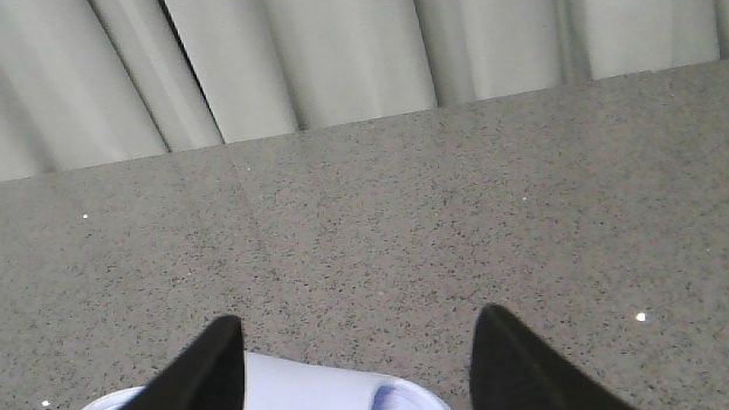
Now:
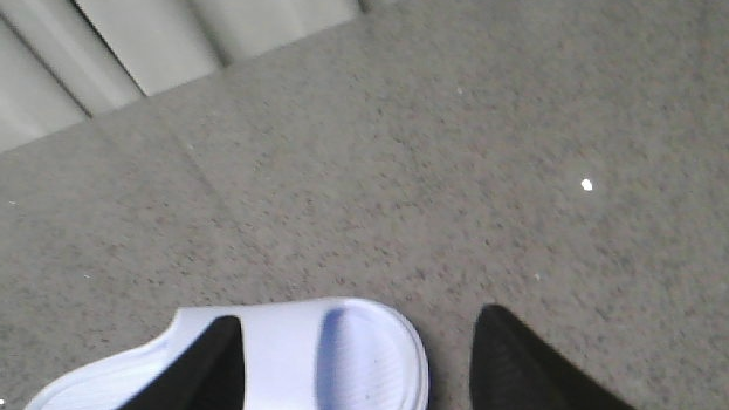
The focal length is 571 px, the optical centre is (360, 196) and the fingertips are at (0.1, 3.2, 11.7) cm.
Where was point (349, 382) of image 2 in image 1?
out of view
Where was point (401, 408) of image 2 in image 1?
out of view
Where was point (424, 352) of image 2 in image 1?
out of view
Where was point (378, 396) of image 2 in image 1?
out of view
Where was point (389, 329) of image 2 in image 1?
out of view
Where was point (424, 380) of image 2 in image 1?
out of view
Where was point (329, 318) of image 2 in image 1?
[378, 393]
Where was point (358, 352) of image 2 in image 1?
out of view
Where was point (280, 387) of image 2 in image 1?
out of view
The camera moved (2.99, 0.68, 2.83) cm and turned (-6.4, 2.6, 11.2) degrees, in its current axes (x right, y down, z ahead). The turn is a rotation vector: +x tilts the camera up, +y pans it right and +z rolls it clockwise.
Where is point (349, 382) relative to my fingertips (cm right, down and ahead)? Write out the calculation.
Same point in image 1: out of view, so can't triangulate
Estimated depth: about 28.8 cm
Right of the camera = (x - centre x) * depth / focal length = (349 - 360) * 28.8 / 571 = -0.6 cm
Down from the camera = (y - centre y) * depth / focal length = (382 - 196) * 28.8 / 571 = 9.4 cm
From the fingertips = (right, down, depth) - fingertips = (-0.6, 9.4, 28.8) - (0.1, 3.2, 11.7) = (-0.7, 6.2, 17.1) cm
Between the fingers? no
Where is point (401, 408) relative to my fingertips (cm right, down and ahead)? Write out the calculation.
Same point in image 1: out of view, so can't triangulate
Estimated depth: about 25.8 cm
Right of the camera = (x - centre x) * depth / focal length = (401 - 360) * 25.8 / 571 = 1.9 cm
Down from the camera = (y - centre y) * depth / focal length = (408 - 196) * 25.8 / 571 = 9.6 cm
From the fingertips = (right, down, depth) - fingertips = (1.9, 9.6, 25.8) - (0.1, 3.2, 11.7) = (1.8, 6.4, 14.1) cm
Between the fingers? no
